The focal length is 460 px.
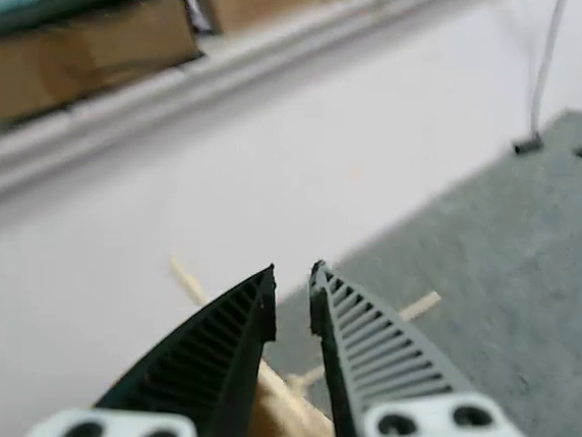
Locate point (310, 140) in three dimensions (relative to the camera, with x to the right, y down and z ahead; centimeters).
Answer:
(2.1, -8.2, 47.8)

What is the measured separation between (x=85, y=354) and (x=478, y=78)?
1.780ft

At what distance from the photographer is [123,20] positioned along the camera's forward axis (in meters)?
0.332

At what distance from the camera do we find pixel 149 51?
0.348 meters

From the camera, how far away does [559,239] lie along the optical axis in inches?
18.14

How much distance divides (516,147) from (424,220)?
19.3 cm

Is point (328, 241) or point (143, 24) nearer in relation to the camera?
point (143, 24)

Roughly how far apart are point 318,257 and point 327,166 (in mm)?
105

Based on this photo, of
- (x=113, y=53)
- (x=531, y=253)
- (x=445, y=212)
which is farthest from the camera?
(x=445, y=212)

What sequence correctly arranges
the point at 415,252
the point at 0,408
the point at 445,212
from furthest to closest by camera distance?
the point at 445,212 → the point at 415,252 → the point at 0,408

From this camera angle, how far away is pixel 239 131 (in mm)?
434

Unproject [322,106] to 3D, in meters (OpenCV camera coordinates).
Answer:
(0.032, -0.116, 0.474)

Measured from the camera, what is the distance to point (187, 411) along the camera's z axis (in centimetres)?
8.2

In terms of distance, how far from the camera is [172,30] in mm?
351

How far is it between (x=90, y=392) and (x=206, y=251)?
0.535ft

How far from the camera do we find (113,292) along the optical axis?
41.3cm

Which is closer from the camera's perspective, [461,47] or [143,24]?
[143,24]

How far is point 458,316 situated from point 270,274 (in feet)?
1.108

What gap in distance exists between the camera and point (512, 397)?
1.114 ft

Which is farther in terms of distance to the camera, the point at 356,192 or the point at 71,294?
the point at 356,192

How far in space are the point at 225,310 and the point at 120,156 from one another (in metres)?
0.308

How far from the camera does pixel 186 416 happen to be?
0.081 m

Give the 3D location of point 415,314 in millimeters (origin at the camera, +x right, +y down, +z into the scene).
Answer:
(118, 91, 437)
